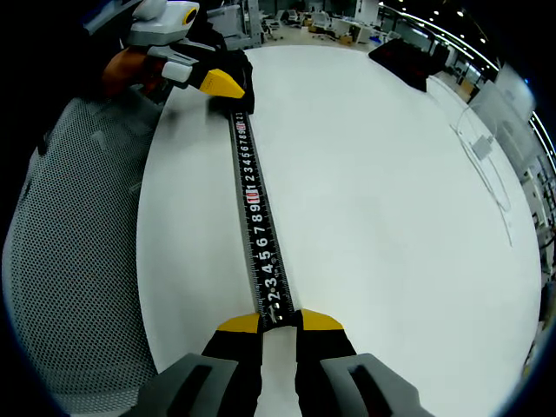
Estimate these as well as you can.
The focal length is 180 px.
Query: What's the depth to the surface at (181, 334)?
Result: 11 cm from the camera.
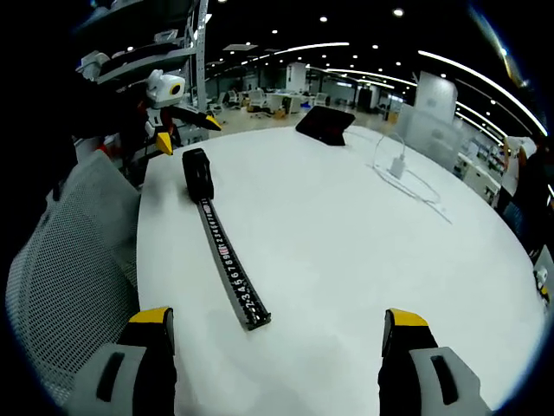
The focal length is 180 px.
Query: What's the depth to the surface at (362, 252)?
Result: 22 cm from the camera.
